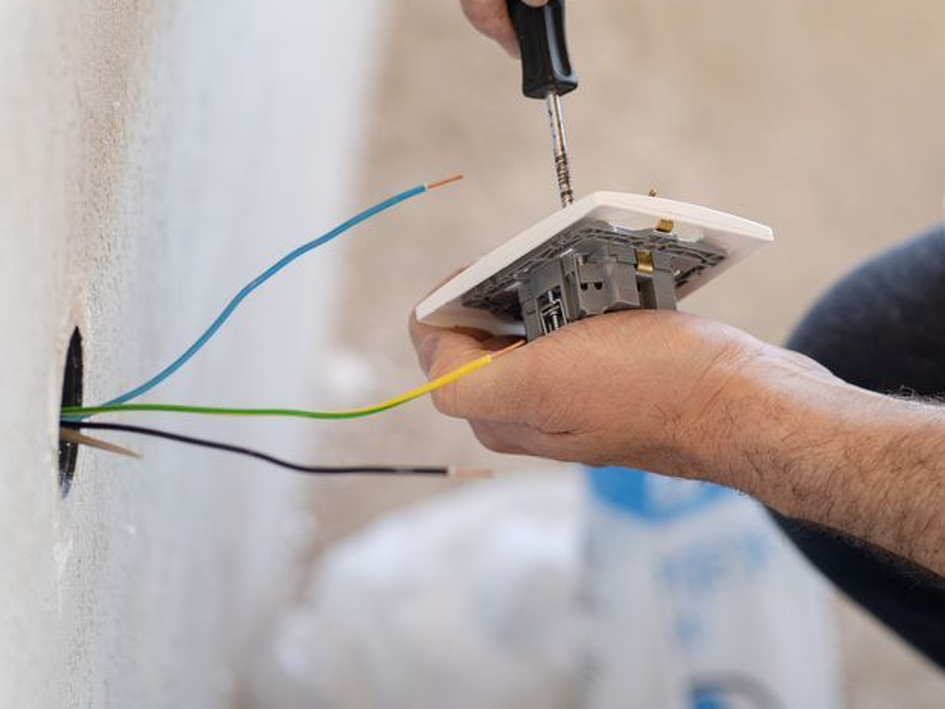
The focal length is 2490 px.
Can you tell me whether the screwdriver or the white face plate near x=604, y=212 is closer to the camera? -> white face plate
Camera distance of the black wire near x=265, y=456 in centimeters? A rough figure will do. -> 80
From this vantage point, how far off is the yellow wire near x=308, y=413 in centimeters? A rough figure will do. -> 79
